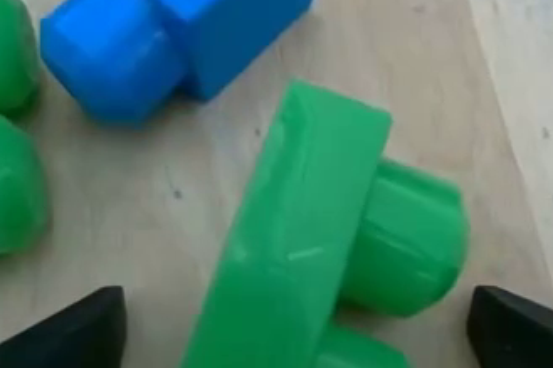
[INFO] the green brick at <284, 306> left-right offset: Left: 0.5 cm.
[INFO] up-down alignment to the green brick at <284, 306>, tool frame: Up: 1.7 cm.
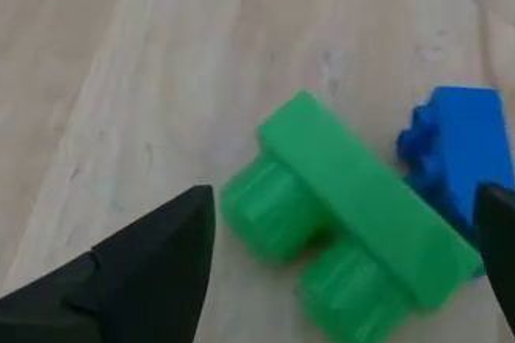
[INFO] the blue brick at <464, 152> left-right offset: Right: 3.5 cm.
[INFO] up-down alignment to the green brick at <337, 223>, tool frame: Down: 1.8 cm.
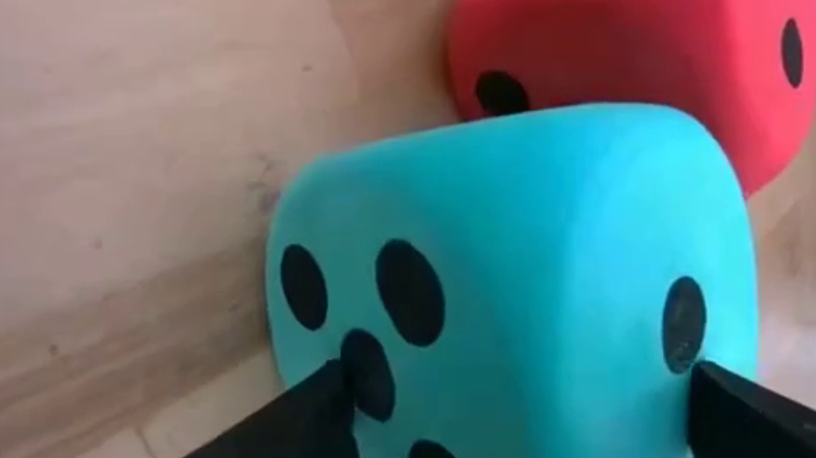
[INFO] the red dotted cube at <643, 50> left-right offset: Right: 3.1 cm.
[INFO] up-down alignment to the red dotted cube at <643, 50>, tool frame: Up: 6.1 cm.
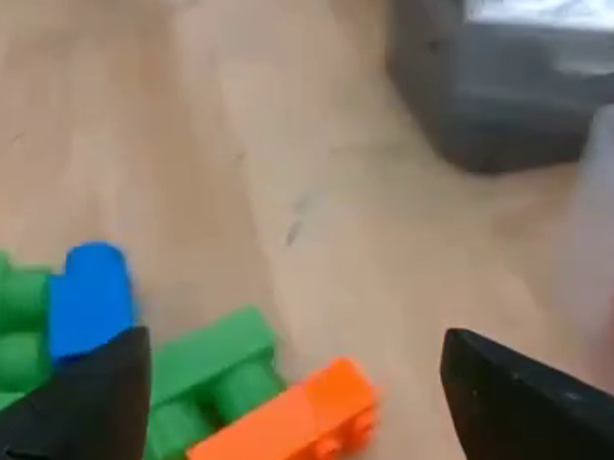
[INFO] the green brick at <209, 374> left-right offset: Left: 2.4 cm.
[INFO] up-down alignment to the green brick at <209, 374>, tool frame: Down: 4.9 cm.
